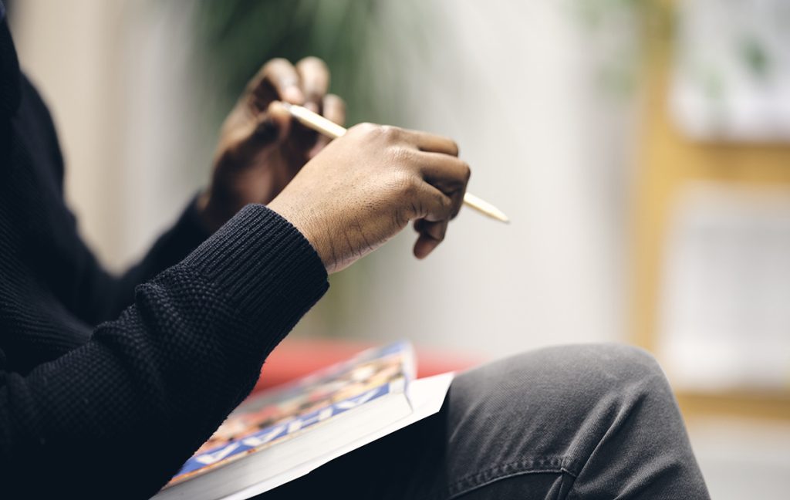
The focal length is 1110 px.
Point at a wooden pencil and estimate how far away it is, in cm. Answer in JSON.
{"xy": [339, 131], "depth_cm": 69.5}
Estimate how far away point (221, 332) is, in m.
0.555
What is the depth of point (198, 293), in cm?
55.7
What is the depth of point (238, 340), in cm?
55.8
